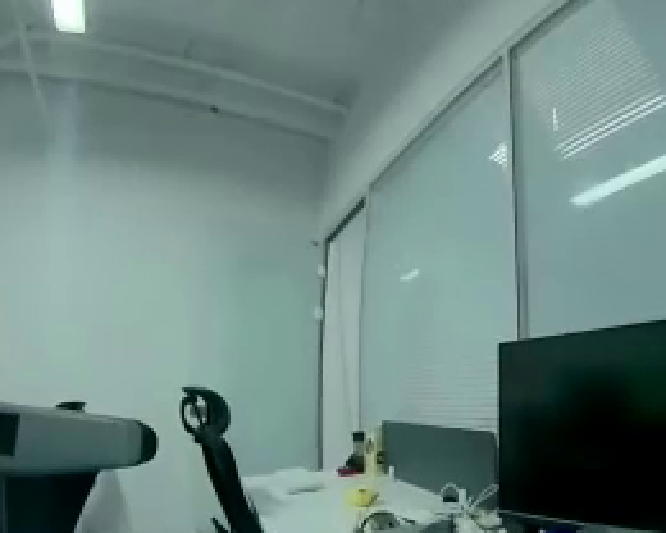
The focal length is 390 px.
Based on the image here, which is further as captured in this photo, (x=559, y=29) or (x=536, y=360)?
(x=559, y=29)

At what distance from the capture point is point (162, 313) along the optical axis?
2994 millimetres

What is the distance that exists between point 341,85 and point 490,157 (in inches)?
102.61

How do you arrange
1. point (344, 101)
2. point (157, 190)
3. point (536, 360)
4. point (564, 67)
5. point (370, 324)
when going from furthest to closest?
1. point (344, 101)
2. point (157, 190)
3. point (370, 324)
4. point (564, 67)
5. point (536, 360)

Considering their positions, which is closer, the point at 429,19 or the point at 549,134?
the point at 549,134

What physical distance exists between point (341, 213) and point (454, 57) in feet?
4.602

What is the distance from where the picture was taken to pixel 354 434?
5.837ft

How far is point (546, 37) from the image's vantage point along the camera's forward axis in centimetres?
116.2

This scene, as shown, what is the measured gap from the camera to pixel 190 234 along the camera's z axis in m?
3.241

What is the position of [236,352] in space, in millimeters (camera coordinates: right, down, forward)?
(-725, 611, 3006)

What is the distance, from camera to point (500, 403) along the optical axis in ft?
2.256

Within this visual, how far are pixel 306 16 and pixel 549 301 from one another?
296.6cm

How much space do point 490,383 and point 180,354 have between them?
96.17 inches

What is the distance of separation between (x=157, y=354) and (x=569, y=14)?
3.081 m

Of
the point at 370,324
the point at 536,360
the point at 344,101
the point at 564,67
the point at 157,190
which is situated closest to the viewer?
the point at 536,360

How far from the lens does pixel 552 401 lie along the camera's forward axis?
22.96 inches

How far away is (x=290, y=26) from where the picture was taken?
3047 millimetres

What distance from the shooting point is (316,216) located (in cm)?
351.6

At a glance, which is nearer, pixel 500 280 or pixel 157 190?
pixel 500 280

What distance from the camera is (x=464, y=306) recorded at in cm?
128.4

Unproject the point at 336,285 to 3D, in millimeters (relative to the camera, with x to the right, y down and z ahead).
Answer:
(24, 136, 2905)

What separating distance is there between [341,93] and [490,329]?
10.213ft

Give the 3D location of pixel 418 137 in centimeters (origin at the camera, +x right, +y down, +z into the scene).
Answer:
(39.7, -66.2, 194.3)
